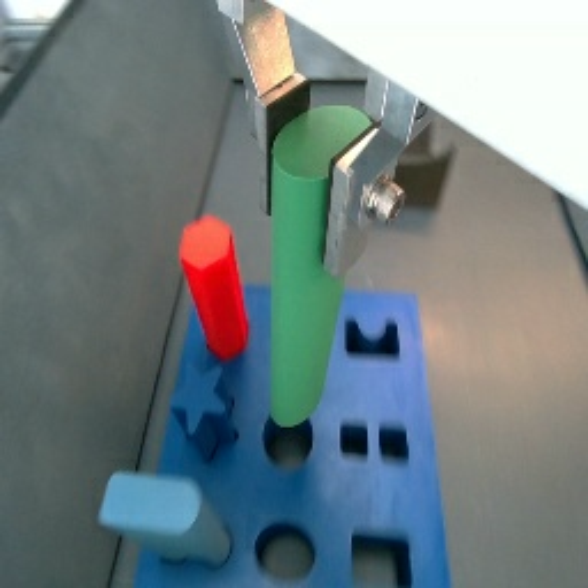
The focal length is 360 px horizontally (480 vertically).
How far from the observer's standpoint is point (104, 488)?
1.049ft

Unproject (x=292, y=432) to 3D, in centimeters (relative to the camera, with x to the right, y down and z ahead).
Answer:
(0.6, 10.1, 35.4)

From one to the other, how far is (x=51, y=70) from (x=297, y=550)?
44.9 centimetres

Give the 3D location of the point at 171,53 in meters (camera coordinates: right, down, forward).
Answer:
(-0.173, -0.272, 0.534)

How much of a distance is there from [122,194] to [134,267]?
0.226ft

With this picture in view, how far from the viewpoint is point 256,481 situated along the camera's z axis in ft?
0.964

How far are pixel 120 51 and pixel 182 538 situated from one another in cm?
46.2

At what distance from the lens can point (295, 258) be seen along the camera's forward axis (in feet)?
0.480

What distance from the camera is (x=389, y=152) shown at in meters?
0.106

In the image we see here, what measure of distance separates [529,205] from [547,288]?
10.7 cm

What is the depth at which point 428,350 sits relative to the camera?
0.395 m

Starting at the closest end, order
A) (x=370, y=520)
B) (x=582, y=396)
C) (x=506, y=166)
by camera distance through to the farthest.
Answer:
(x=370, y=520)
(x=582, y=396)
(x=506, y=166)

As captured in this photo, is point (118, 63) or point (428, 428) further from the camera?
point (118, 63)

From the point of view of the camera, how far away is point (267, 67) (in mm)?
127

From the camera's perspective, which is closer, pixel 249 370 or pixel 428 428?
pixel 428 428

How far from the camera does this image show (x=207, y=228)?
28.0 centimetres

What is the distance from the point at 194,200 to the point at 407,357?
32.0cm

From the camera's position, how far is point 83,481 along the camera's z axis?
309 millimetres

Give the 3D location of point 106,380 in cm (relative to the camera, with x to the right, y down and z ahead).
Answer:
(-17.5, 6.1, 34.7)

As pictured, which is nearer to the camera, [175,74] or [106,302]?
[106,302]

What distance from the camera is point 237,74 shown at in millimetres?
634

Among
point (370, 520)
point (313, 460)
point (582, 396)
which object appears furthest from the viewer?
point (582, 396)

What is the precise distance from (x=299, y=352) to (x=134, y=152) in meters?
0.354
